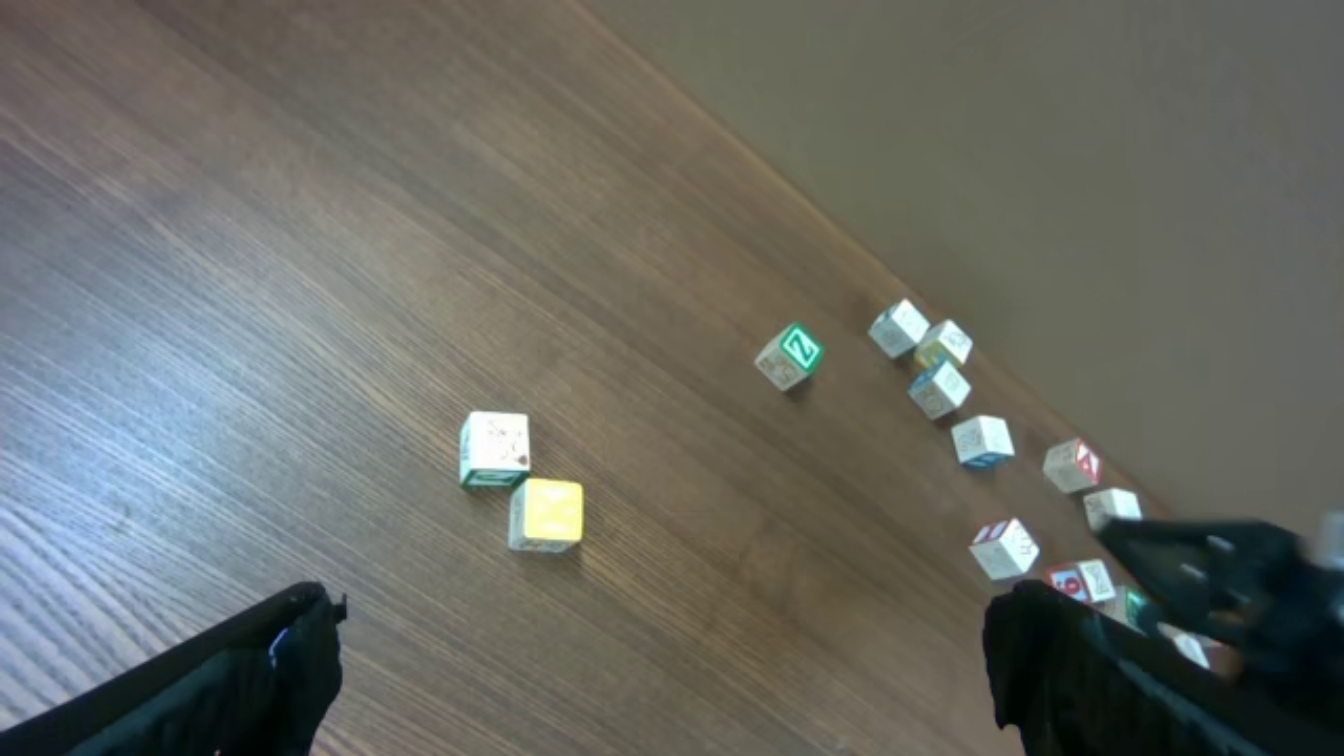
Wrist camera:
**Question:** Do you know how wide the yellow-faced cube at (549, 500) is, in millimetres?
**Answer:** 36mm

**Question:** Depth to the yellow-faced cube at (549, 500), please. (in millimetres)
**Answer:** 340mm

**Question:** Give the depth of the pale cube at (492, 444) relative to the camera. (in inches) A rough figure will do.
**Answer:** 13in

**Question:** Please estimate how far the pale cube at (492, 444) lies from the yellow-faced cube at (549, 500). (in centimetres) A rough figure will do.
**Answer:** 4cm

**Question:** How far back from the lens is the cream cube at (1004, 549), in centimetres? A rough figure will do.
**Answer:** 48cm

